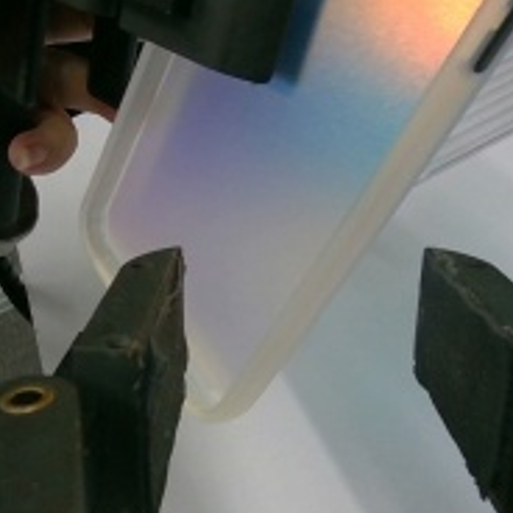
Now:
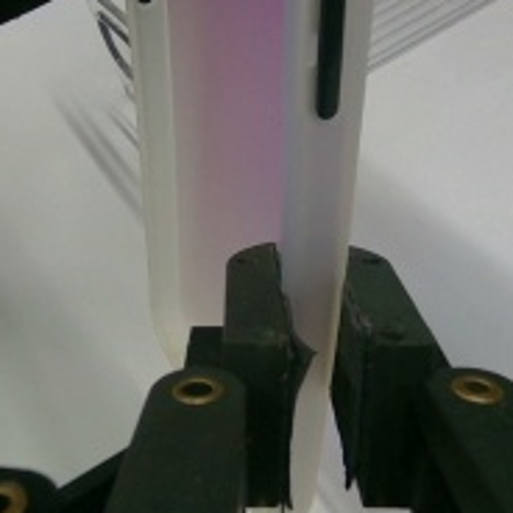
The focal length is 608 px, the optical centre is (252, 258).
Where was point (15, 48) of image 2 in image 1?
hidden
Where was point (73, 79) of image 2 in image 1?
hidden
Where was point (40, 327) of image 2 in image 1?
hidden
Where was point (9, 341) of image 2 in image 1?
hidden
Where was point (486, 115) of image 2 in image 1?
out of view
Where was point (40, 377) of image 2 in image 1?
hidden
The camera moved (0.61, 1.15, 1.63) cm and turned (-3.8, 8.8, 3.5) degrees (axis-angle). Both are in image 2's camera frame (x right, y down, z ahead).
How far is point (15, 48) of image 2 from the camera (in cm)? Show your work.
Same point in image 1: hidden, so can't triangulate
Depth by eye ~ 40.9 cm
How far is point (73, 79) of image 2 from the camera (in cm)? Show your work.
Same point in image 1: hidden, so can't triangulate
Depth by eye ~ 36.9 cm
